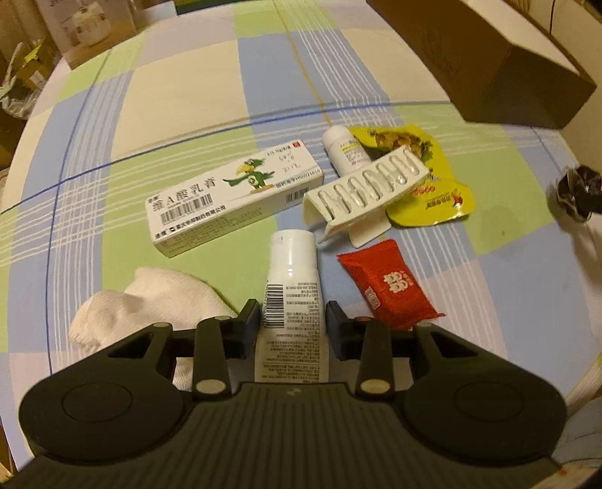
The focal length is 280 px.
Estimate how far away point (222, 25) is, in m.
0.321
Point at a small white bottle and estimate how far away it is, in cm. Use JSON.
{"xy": [344, 151], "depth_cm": 19.9}
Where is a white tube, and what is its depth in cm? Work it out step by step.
Location: (292, 286)
Opposite edges: (263, 305), (323, 306)
Size in pixels = sqrt((323 - 263)^2 + (306 - 305)^2) = 60 px
Real size: about 3.2 cm
Distance = focal length * real size / size in pixels = 280 * 3.2 / 60 = 14.9 cm
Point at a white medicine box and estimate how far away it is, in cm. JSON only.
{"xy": [233, 199], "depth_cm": 18.1}
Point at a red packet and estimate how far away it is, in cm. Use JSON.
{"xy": [389, 286], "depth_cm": 15.9}
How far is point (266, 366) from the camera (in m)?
0.131
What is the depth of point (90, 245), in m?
0.195
